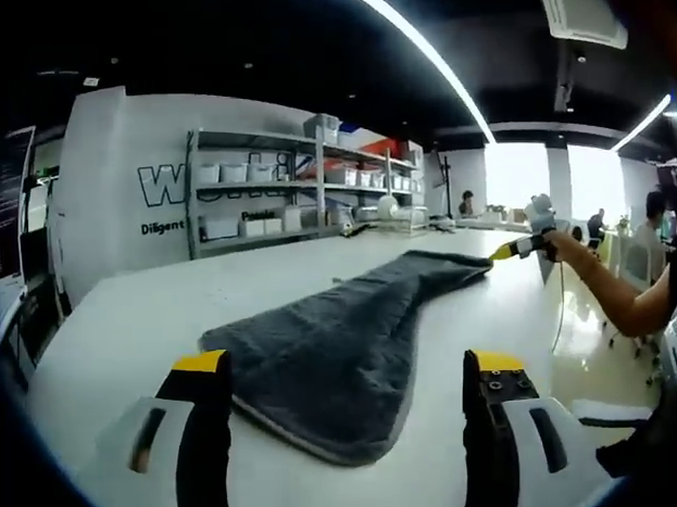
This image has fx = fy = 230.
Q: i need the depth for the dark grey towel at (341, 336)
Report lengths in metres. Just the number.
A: 0.279
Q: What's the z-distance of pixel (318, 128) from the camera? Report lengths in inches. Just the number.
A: 99.9
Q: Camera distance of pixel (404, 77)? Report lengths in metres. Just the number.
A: 2.587
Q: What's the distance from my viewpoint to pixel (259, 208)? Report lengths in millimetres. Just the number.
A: 2848
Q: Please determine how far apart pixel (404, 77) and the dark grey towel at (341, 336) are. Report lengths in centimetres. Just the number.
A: 370.5
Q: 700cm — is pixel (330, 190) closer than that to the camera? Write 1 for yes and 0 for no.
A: 1
